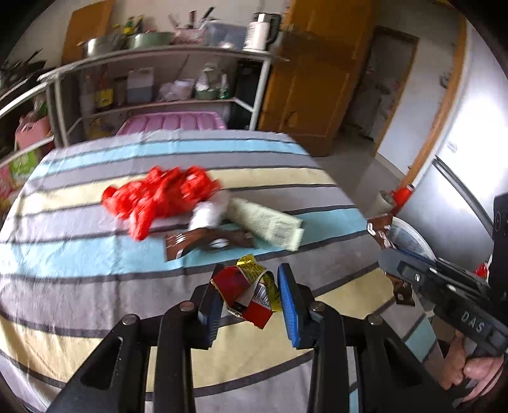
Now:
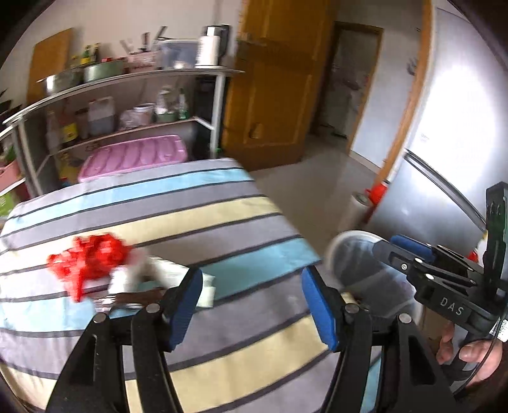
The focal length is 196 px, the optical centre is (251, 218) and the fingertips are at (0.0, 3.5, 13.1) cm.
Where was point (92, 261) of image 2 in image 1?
[170, 193]
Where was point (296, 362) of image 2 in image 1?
[366, 309]
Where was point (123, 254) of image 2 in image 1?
[209, 190]
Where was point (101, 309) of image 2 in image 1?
[174, 246]
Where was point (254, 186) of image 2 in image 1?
[313, 160]
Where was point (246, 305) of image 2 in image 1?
[323, 254]
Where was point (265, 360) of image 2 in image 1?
[343, 304]
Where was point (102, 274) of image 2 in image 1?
[177, 210]
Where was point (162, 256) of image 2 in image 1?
[248, 199]
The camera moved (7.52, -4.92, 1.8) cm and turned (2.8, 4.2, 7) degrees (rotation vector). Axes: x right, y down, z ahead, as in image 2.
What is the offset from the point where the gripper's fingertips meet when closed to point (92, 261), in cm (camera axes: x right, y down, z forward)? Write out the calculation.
Same point in image 1: (170, 193)
Lens distortion: too large to triangulate
Estimated depth ~ 14.6 cm
Right of the camera ~ -16.1 cm
Down from the camera ~ 4.4 cm
From the fingertips = (right, down, depth) - fingertips = (-16.1, 4.4, 14.6) - (0.0, 3.5, 13.1) = (-16.1, 0.9, 1.5) cm
Between the fingers? no
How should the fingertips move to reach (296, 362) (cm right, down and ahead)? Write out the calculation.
Same point in image 1: (366, 309)
Lens distortion: too large to triangulate
Estimated depth ~ 14.7 cm
Right of the camera ~ 4.3 cm
Down from the camera ~ 13.8 cm
From the fingertips = (right, down, depth) - fingertips = (4.3, 13.8, 14.7) - (0.0, 3.5, 13.1) = (4.3, 10.3, 1.6) cm
Between the fingers? no
